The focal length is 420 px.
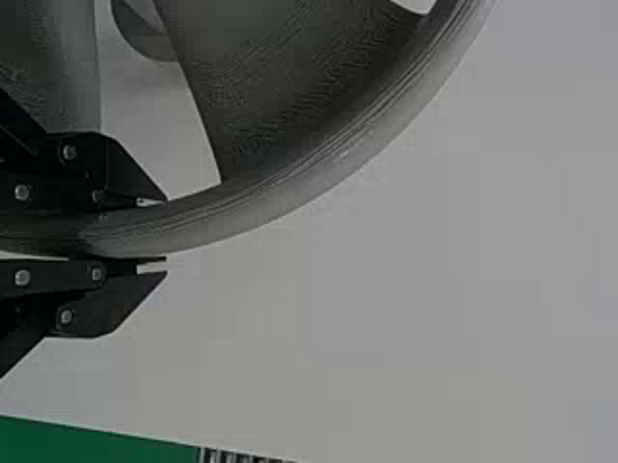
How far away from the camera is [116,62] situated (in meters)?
0.312

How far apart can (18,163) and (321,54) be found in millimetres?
91

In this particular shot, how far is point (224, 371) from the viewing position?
311 mm

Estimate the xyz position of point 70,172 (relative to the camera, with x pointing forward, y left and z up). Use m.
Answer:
(0.117, 0.065, 0.016)

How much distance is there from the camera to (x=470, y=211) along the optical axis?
0.292 meters

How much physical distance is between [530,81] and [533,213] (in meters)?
0.093

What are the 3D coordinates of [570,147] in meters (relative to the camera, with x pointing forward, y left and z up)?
(0.284, -0.186, 0.060)

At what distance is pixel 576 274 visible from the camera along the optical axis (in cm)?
28.6

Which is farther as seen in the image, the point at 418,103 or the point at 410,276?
the point at 410,276

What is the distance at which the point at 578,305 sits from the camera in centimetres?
28.6

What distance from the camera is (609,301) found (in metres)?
0.284

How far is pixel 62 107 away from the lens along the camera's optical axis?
0.499ft

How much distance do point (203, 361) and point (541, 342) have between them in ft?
0.811

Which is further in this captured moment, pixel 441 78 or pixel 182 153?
pixel 182 153

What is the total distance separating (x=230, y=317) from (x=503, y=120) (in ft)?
0.795

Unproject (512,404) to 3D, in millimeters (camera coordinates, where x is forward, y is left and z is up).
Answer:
(292, -149, -126)

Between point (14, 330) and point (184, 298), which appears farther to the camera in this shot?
point (184, 298)

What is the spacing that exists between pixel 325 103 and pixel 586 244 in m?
0.251

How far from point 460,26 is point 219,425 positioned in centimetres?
30.5

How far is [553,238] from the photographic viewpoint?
28.7 centimetres

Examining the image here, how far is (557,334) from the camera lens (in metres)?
0.288
